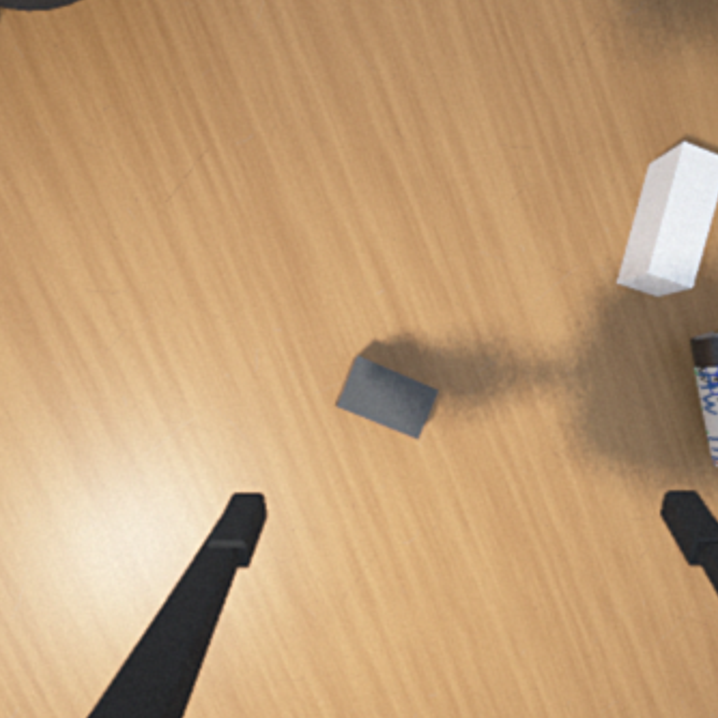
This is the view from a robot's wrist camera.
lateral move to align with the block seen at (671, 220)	right by 95 millimetres
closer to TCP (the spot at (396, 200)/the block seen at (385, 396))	the block seen at (385, 396)
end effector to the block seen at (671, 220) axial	149 millimetres
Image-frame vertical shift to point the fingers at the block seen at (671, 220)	up
